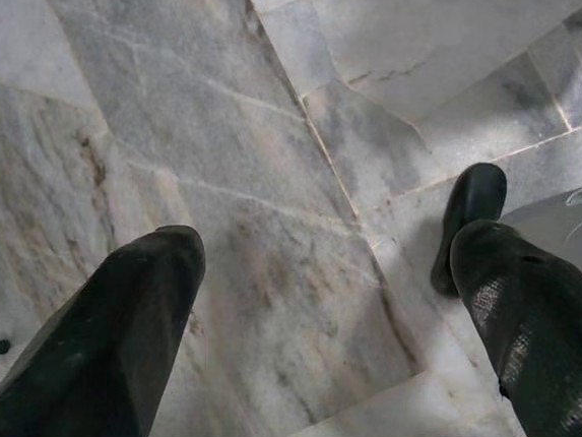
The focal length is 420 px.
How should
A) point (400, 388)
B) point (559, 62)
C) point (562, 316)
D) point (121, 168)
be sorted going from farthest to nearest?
1. point (121, 168)
2. point (400, 388)
3. point (559, 62)
4. point (562, 316)

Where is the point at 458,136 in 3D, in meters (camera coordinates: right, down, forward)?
(0.242, -0.118, 0.583)

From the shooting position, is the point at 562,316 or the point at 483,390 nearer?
the point at 562,316

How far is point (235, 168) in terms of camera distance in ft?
2.185

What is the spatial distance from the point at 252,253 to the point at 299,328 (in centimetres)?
14.4

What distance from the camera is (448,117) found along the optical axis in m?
0.584

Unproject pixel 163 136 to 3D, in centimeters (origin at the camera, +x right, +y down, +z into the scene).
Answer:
(-21.4, -13.7, 69.3)

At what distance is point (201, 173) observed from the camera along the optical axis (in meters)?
0.681

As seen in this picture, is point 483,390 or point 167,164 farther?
point 167,164

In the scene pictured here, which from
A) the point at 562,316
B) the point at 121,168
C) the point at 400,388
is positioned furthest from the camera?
the point at 121,168

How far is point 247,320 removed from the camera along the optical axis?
26.85 inches

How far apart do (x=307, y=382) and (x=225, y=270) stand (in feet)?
0.744

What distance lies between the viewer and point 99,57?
714 mm

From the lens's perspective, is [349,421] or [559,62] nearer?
[559,62]

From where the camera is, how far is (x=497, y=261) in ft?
0.265

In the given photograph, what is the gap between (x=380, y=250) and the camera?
62.2cm

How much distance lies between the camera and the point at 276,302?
668mm

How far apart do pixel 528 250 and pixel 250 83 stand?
0.621m

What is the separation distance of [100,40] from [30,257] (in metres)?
0.420

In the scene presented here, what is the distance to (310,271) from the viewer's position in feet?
2.134

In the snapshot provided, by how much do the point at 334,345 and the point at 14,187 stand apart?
65.7cm

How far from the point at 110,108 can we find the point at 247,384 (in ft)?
1.733

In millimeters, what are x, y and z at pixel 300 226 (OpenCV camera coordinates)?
(15, 12, 649)
